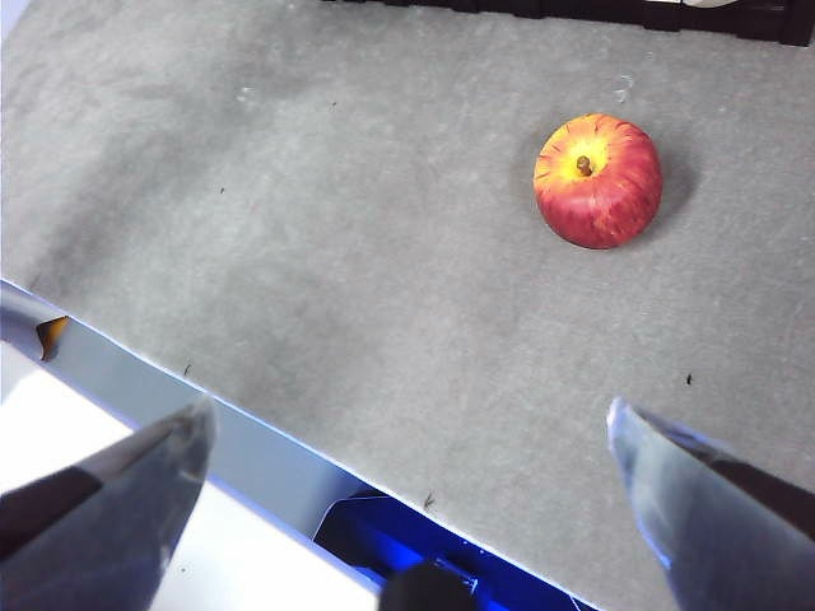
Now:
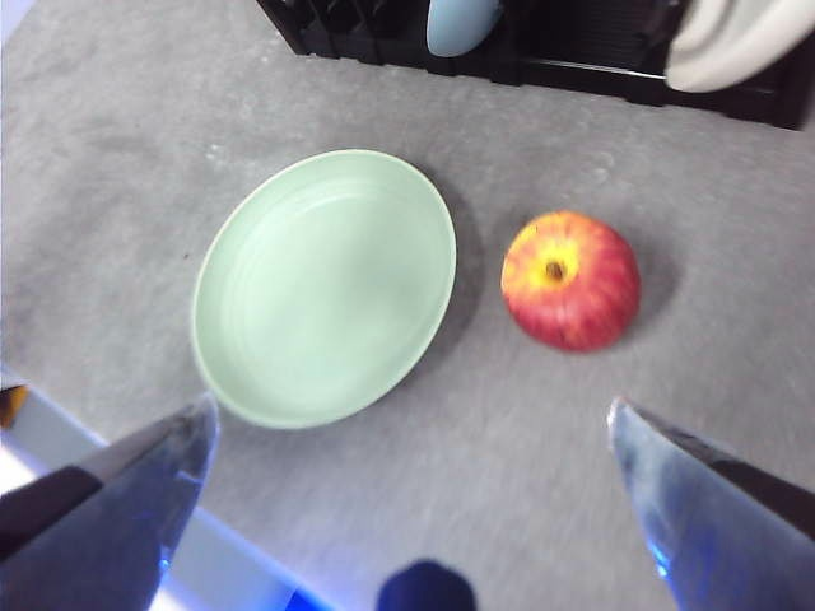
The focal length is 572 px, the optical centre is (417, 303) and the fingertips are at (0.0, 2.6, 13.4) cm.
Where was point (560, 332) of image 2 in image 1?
[590, 218]
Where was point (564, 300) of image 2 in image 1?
[595, 188]
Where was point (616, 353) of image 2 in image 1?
[638, 250]
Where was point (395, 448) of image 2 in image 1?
[432, 347]
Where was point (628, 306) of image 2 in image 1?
[652, 195]
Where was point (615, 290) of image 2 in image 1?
[642, 178]
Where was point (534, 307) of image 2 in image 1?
[566, 196]
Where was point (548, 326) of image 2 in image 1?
[578, 213]
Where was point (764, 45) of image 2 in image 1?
out of view
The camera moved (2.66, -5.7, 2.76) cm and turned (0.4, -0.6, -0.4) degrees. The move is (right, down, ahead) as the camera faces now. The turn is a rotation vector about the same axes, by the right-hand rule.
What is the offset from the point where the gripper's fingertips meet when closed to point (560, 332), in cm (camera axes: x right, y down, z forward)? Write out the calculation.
Match in image 1: (590, 218)
Lens distortion: small
With the camera's turn undone = (590, 218) rotated by (-0.4, 0.6, 0.4) degrees = (597, 223)
Parallax in y = 223 - 332 = -109 px
Pixels from centre = 223 - 303 = -80 px
Depth = (focal length * move down - pixels from centre * move ahead) / parallax = (572 * (-5.7) - (-80) * 2.76) / (-109) = (-3260.4 - (-220.8)) / (-109) = -3039.6 / (-109) = 27.9 cm
Right of the camera = (x - centre x) * depth / focal length = (560 - 417) * 27.9 / 572 = 7.0 cm
Down from the camera = (y - centre y) * depth / focal length = (332 - 303) * 27.9 / 572 = 1.4 cm
Offset = (right, down, depth) - fingertips = (7.0, 1.4, 27.9) - (0.0, 2.6, 13.4) = (7.0, -1.2, 14.5) cm
Between the fingers? no
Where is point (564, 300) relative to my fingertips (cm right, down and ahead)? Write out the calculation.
Match in image 1: (595, 188)
Lens distortion: small
With the camera's turn undone = (595, 188) rotated by (-0.4, 0.6, 0.4) degrees = (602, 193)
Parallax in y = 193 - 300 = -107 px
Pixels from centre = 193 - 303 = -110 px
Depth = (focal length * move down - pixels from centre * move ahead) / parallax = (572 * (-5.7) - (-110) * 2.76) / (-107) = (-3260.4 - (-303.6)) / (-107) = -2956.8 / (-107) = 27.6 cm
Right of the camera = (x - centre x) * depth / focal length = (564 - 417) * 27.6 / 572 = 7.1 cm
Down from the camera = (y - centre y) * depth / focal length = (300 - 303) * 27.6 / 572 = -0.1 cm
Offset = (right, down, depth) - fingertips = (7.1, -0.1, 27.6) - (0.0, 2.6, 13.4) = (7.1, -2.7, 14.2) cm
Between the fingers? no
